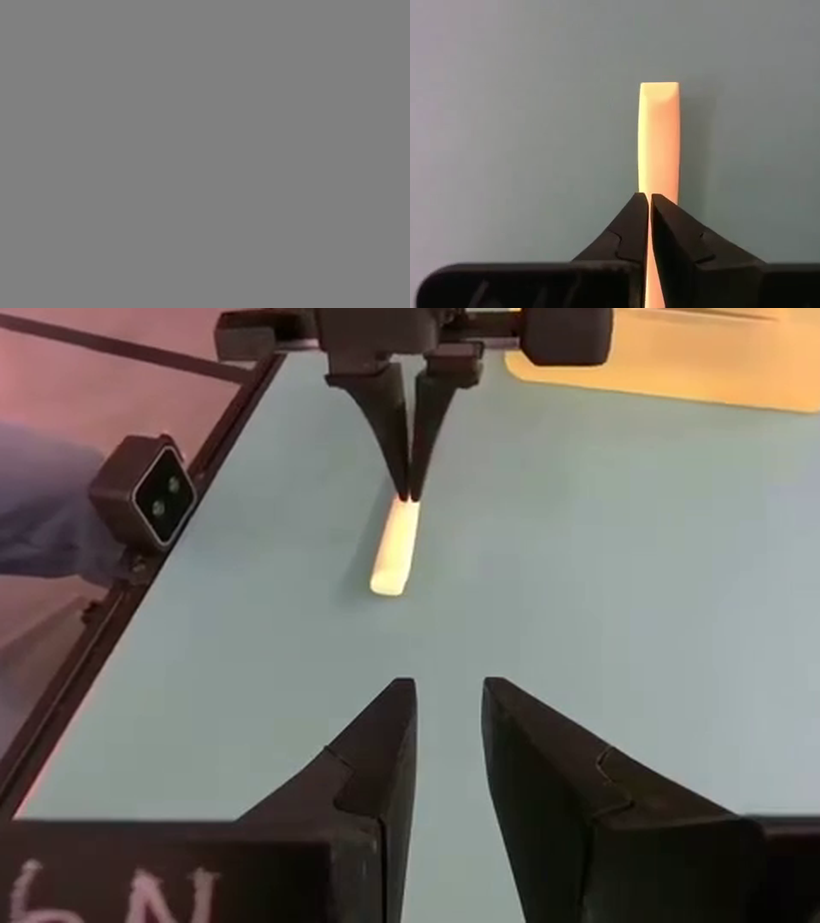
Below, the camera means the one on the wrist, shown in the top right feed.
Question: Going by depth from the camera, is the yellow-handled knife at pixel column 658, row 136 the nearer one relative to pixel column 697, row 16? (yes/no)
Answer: Yes

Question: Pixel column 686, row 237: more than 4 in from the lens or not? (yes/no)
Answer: No

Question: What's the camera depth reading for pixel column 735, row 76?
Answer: Roughly 5.5 in

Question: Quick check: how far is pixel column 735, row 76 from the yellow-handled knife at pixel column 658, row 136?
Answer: Roughly 2.1 in

